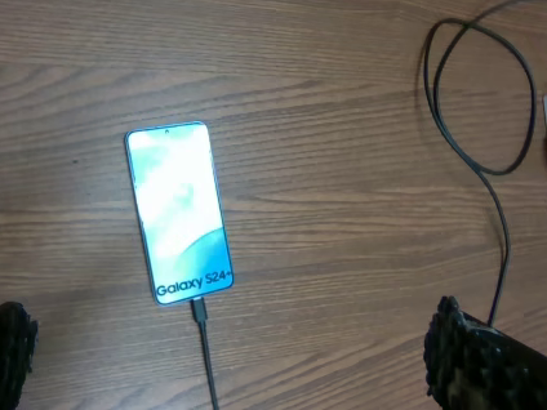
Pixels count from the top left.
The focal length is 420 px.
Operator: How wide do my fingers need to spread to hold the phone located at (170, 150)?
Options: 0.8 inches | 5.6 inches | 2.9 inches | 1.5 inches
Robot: 2.9 inches
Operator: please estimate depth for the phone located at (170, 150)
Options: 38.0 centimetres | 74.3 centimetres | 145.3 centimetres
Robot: 38.0 centimetres
